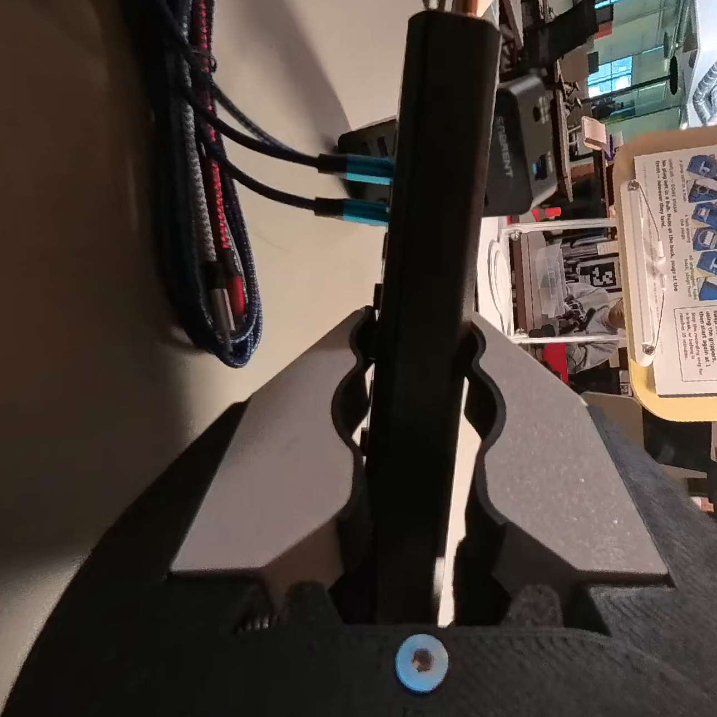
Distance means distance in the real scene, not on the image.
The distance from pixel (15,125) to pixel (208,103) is 5.3 cm.
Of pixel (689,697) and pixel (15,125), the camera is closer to pixel (689,697).
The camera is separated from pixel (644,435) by 163.0 cm.
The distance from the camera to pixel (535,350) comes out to 172.4 cm.
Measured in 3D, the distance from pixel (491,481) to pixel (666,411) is 48.6 cm.
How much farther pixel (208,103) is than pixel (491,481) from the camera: 7.5 cm.
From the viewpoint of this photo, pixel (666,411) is 44.4 cm away.
